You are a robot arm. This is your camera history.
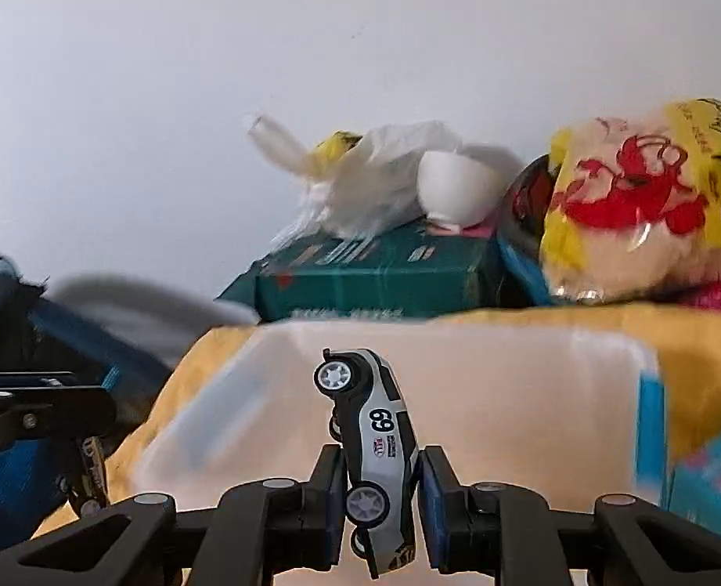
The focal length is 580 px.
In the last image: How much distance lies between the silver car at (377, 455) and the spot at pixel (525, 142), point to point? 59.6 cm
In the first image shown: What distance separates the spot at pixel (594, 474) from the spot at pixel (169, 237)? 73.4 cm
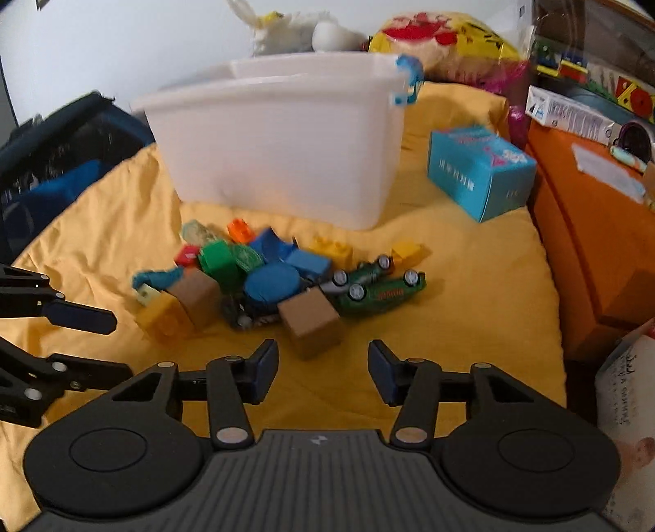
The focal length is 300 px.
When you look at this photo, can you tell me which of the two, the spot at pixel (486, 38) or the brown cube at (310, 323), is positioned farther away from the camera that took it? the spot at pixel (486, 38)
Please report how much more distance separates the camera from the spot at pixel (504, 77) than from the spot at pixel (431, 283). 9.7 cm
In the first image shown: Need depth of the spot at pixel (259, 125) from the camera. 47.9 cm
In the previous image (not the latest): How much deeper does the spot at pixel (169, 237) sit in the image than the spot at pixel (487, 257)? 33.7 cm
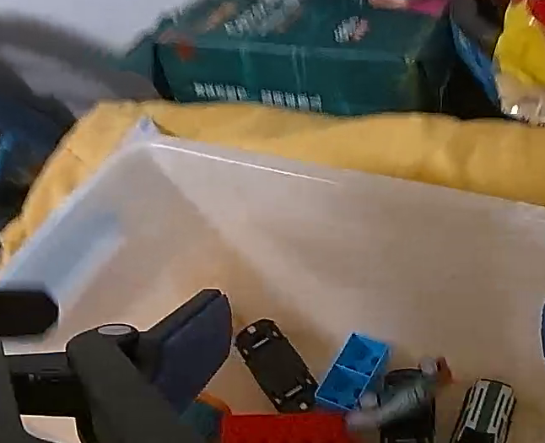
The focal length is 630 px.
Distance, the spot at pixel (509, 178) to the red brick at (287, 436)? 19.1 cm
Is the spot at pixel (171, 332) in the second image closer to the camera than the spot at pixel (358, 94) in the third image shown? yes
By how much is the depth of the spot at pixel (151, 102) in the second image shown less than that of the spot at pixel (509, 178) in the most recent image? 14.0 cm
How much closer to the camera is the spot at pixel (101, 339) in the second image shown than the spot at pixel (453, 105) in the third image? 26.8 cm
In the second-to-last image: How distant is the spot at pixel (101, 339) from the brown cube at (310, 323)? 17.4 cm
